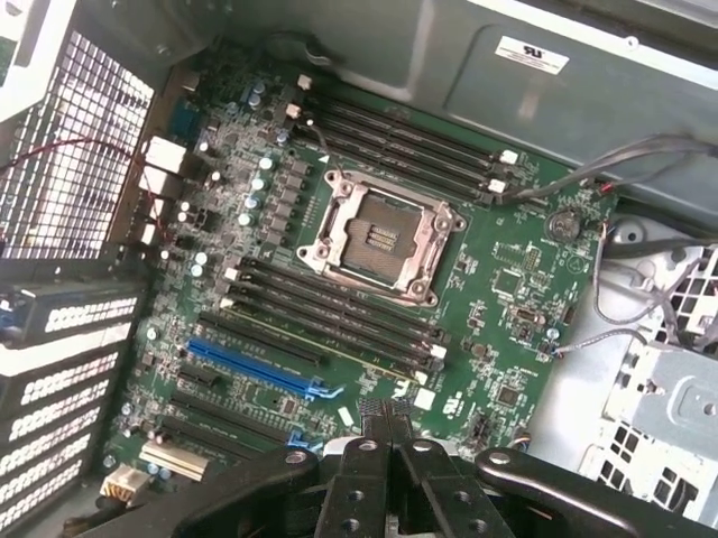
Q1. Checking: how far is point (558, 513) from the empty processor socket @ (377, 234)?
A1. Approx. 9.2 in

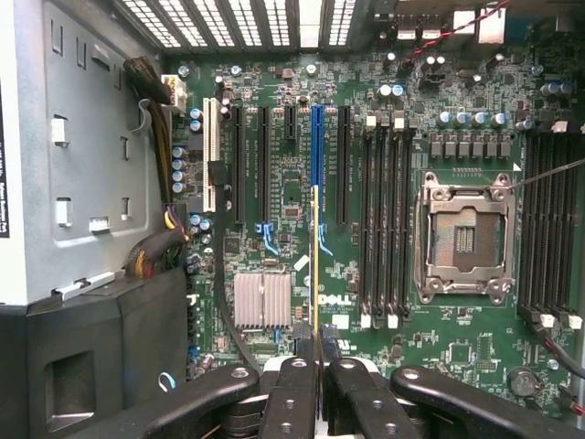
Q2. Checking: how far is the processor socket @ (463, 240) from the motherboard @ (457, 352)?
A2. Approx. 3.6 in

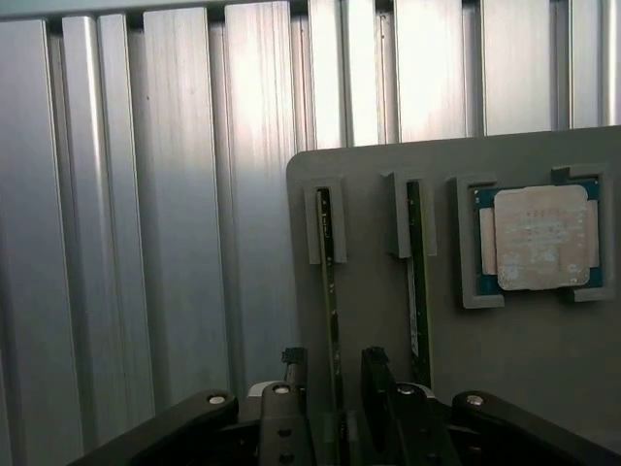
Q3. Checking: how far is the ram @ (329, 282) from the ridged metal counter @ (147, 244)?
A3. Approx. 3.7 in

